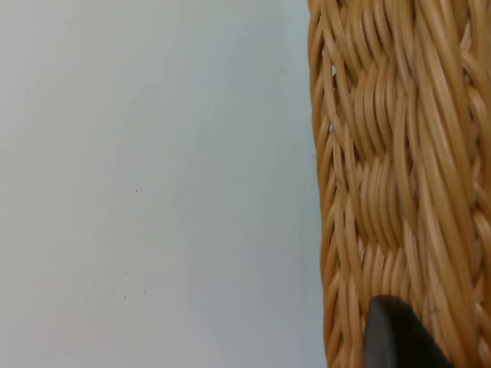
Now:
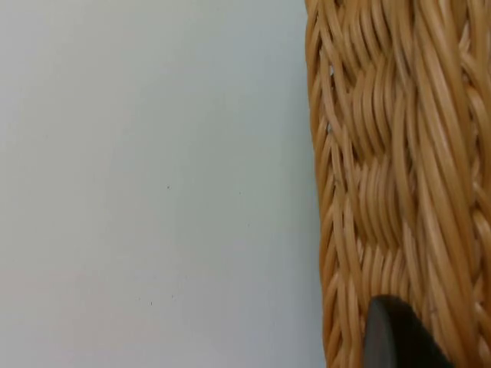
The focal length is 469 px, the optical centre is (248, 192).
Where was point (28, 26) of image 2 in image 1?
[18, 52]
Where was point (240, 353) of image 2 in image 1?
[230, 341]
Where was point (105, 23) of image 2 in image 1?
[89, 44]
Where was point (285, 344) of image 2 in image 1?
[274, 332]
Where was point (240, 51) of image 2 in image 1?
[217, 63]
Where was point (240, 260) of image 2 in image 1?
[226, 255]
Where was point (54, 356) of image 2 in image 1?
[55, 348]
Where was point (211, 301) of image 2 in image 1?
[200, 294]
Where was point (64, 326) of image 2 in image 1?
[63, 320]
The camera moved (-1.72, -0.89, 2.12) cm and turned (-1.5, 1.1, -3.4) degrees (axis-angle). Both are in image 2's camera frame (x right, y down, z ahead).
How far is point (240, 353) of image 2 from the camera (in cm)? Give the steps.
In image 1: (230, 341)
Lens distortion: small
Without the rotation = (230, 341) rotated by (1.5, -1.1, 3.4) degrees = (213, 326)
Disparity in x = 213 - 240 = -27 px
Pixels from centre = 213 - 248 = -35 px
Depth = (focal length × move right - pixels from centre × move ahead) / disparity = (469 × (-1.72) - (-35) × 2.12) / (-27) = (-806.68 - (-74.2)) / (-27) = -732.48 / (-27) = 27.1 cm
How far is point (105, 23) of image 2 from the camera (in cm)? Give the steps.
In image 1: (89, 44)
Lens distortion: small
Without the rotation = (89, 44) rotated by (1.5, -1.1, 3.4) degrees = (87, 20)
Disparity in x = 87 - 105 = -18 px
Pixels from centre = 87 - 248 = -161 px
Depth = (focal length × move right - pixels from centre × move ahead) / disparity = (469 × (-1.72) - (-161) × 2.12) / (-18) = (-806.68 - (-341.32)) / (-18) = -465.36 / (-18) = 25.9 cm
